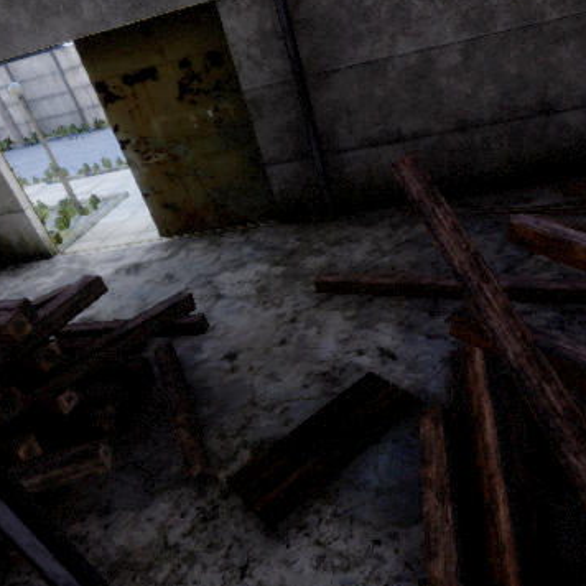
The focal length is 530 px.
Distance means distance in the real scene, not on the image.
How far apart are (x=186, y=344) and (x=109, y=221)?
7705 mm

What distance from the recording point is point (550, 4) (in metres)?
7.73

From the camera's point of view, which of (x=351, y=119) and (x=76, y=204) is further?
(x=76, y=204)

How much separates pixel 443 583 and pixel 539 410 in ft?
4.12

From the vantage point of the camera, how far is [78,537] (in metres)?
5.14

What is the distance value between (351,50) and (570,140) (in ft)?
12.6

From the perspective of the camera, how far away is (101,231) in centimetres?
1367

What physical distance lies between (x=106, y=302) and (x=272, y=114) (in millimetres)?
4451

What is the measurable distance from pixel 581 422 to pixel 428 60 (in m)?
7.06

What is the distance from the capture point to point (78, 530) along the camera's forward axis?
5.21m

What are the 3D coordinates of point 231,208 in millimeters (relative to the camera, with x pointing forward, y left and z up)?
(10978, 1224, 1672)

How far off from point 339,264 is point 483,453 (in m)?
4.80

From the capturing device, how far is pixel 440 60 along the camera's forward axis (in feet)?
27.7

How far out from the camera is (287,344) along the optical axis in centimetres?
700

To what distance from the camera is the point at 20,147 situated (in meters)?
29.3

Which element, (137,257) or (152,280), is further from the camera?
(137,257)

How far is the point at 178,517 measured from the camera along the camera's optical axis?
4.99m

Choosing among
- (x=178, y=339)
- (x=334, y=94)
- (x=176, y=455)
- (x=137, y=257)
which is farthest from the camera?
(x=137, y=257)

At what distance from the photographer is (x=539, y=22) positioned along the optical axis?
788 centimetres

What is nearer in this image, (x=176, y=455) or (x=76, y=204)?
(x=176, y=455)

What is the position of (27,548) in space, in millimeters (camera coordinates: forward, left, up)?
(2972, 1497, -1458)

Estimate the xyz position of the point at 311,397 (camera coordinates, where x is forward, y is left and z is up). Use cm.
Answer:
(596, -23, -122)

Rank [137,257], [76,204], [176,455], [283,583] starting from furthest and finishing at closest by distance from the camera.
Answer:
1. [76,204]
2. [137,257]
3. [176,455]
4. [283,583]
